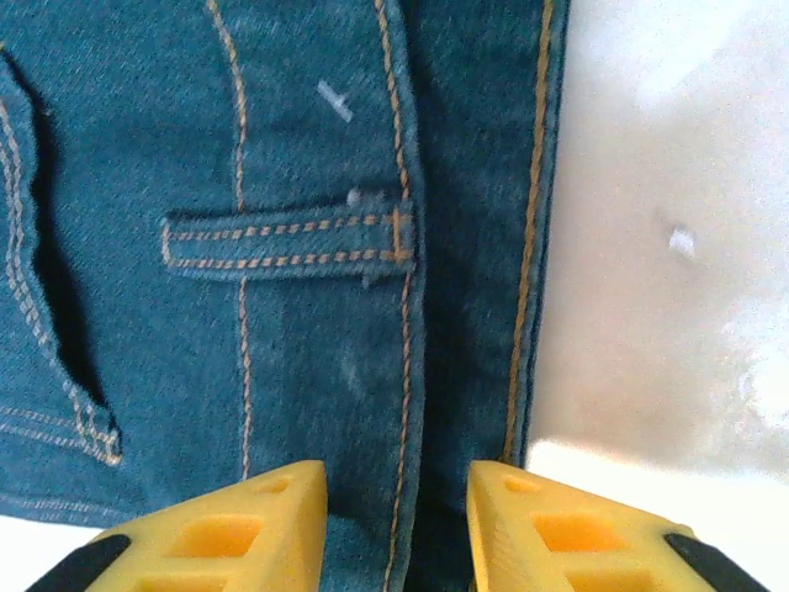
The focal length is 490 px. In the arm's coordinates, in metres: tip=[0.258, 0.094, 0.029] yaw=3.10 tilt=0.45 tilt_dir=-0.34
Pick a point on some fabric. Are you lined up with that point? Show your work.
Fabric: pixel (275, 228)
Where the gripper would land: (403, 476)
Error right in the image ≈ -0.028 m
Error up in the image ≈ 0.047 m
Image right, in the arm's axes = (cos(yaw), sin(yaw)) = (cos(3.10), sin(3.10)) = (-0.999, 0.042)
Image up, in the arm's axes = (-sin(yaw), cos(yaw)) = (-0.042, -0.999)
Move = error right × image right + error up × image up = -0.028 × (-0.999, 0.042) + 0.047 × (-0.042, -0.999) = (0.026, -0.048) m
Goal = tip + move = (0.258, 0.094) + (0.026, -0.048) = (0.284, 0.046) m
Distance to move = √(0.026² + (-0.048)²) = 0.055 m
Lined up (within 0.02 m)? 0.055 ≥ 0.02, so no
